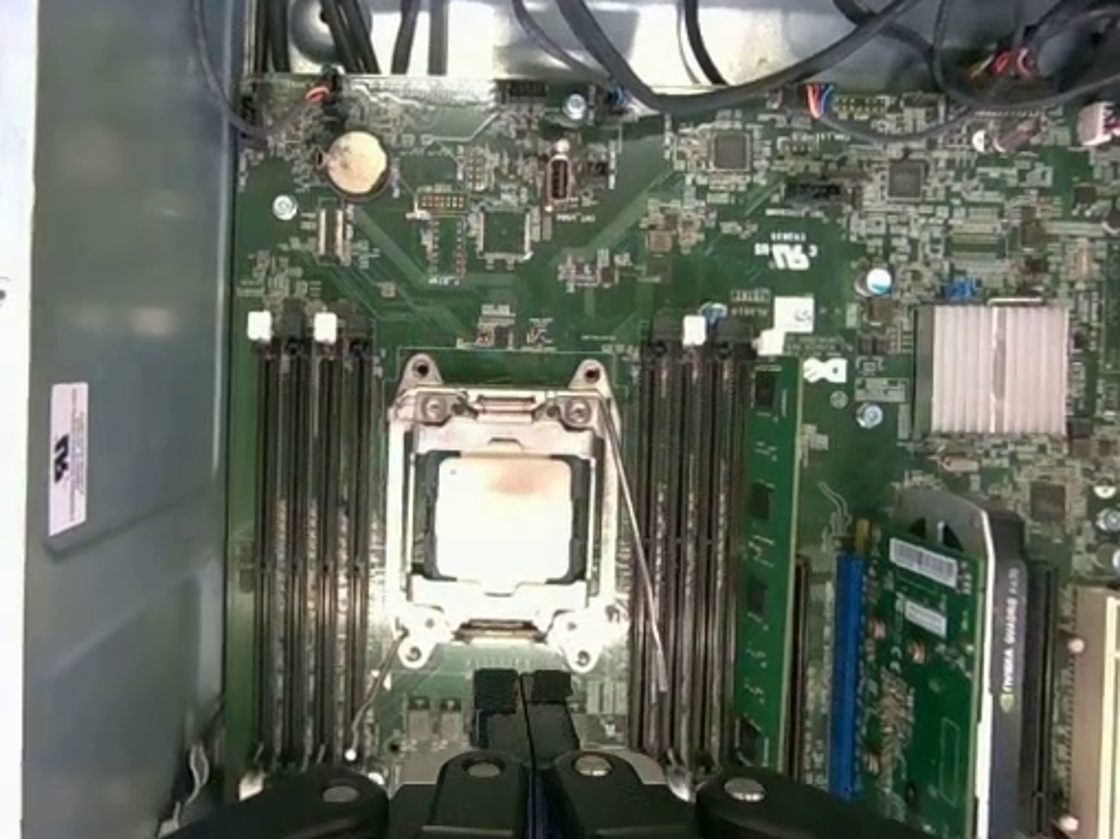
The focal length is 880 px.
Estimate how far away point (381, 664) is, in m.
0.288
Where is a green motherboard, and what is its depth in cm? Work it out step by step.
Pixel: (725, 306)
Endpoints: (670, 767), (710, 122)
Size in the image = sqrt((710 - 670)^2 + (767 - 122)^2) = 646 px
Physical size ≈ 21.2 cm
Distance = focal length * physical size / size in the image = 880 * 21.2 / 646 = 28.9 cm
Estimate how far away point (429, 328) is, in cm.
28.7
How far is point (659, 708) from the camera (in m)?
0.287
